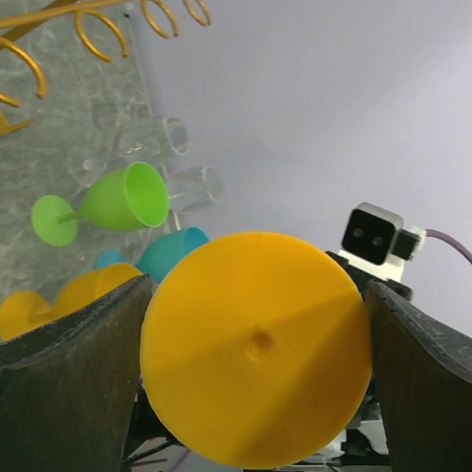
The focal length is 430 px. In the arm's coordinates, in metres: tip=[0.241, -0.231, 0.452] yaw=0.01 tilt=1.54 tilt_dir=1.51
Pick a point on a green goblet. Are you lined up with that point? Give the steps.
Green goblet: at (124, 206)
Where the gripper would land if it went straight down: (260, 288)
Error right in the picture ≈ 0.158 m, ignoring height (the point only appears left of the landing spot because of the viewpoint)
Error up in the picture ≈ 0.246 m
Picture right, in the arm's axes = (cos(yaw), sin(yaw)) = (cos(0.01), sin(0.01)) = (1.000, 0.010)
Picture up, in the arm's axes = (-sin(yaw), cos(yaw)) = (-0.010, 1.000)
Move = error right × picture right + error up × picture up = 0.158 × (1.000, 0.010) + 0.246 × (-0.010, 1.000) = (0.156, 0.248) m
Target = tip + move = (0.241, -0.231) + (0.156, 0.248) = (0.397, 0.017) m
Length of the move = √(0.156² + 0.248²) = 0.293 m
Lined up (within 0.02 m)? 0.293 ≥ 0.02, so no
